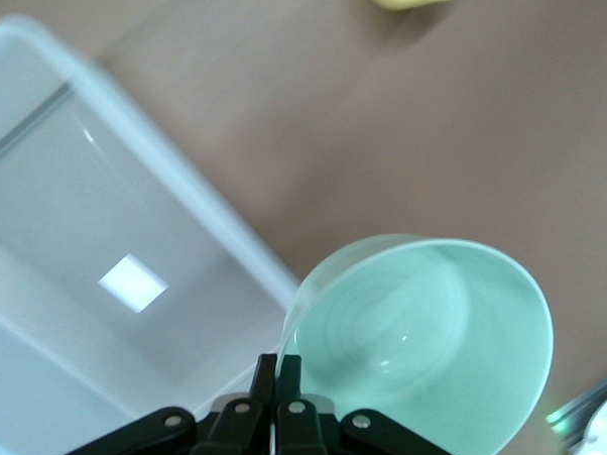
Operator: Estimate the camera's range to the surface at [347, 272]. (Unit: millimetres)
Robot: roughly 141 millimetres
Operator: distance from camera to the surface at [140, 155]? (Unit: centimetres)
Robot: roughly 31.8 centimetres
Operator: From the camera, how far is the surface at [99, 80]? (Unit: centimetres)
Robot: roughly 29.5 centimetres
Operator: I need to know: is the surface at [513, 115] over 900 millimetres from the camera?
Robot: nope
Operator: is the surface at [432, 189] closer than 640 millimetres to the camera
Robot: yep
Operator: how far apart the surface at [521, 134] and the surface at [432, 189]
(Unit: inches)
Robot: roughly 3.9 inches
